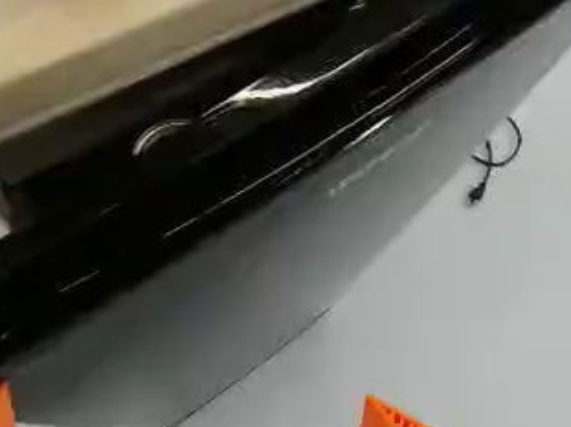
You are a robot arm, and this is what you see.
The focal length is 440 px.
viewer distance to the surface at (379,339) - 0.980 meters.
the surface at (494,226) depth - 1.176 meters.
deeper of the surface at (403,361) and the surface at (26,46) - The surface at (403,361).
